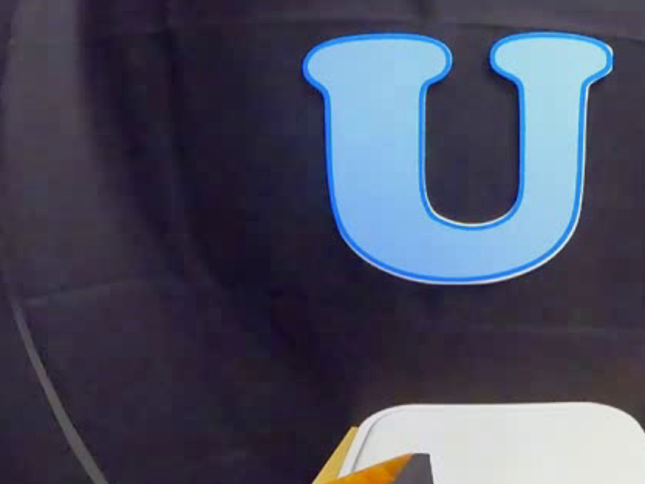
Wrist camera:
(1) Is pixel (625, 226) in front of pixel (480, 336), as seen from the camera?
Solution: yes
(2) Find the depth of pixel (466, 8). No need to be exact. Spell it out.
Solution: four hundred fifty millimetres
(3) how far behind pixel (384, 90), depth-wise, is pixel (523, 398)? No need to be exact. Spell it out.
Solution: ninety-two millimetres
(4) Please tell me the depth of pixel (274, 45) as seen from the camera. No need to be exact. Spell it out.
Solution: five hundred thirty-four millimetres
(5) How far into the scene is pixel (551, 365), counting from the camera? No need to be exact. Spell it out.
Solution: five hundred sixty-two millimetres
